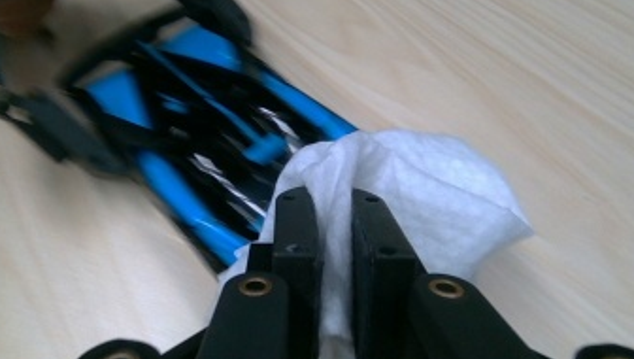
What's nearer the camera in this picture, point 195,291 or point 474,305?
point 474,305

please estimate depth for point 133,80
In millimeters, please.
147 millimetres

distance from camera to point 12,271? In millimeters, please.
135 millimetres

